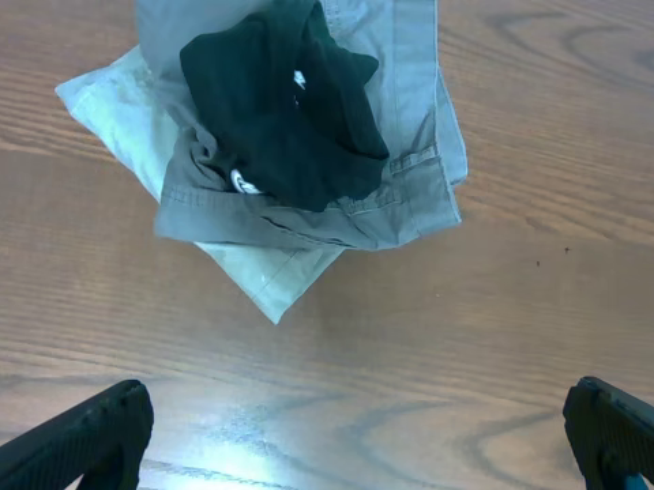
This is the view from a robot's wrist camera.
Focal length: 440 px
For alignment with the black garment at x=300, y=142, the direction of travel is left.
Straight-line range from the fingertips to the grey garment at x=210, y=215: 28.2 cm.
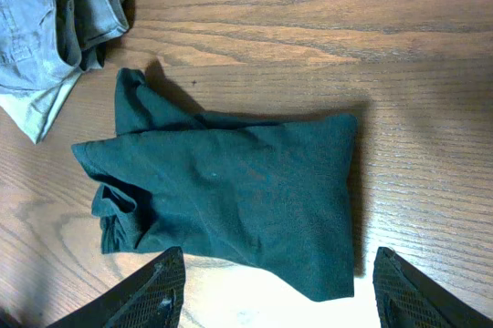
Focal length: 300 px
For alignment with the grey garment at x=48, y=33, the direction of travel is left.
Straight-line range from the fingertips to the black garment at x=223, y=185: 13.8 cm.
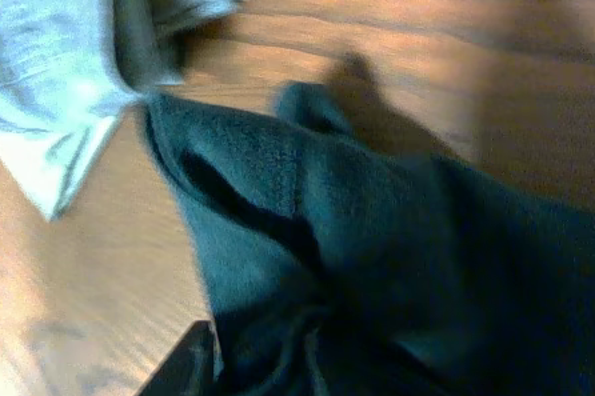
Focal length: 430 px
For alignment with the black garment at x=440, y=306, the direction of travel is right.
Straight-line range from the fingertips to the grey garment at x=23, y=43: 22.1 cm.
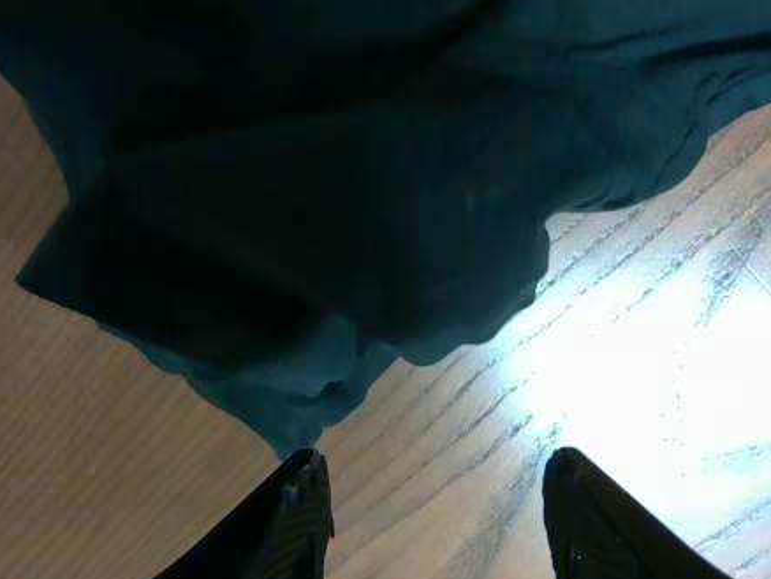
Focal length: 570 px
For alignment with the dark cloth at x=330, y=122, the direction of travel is left.
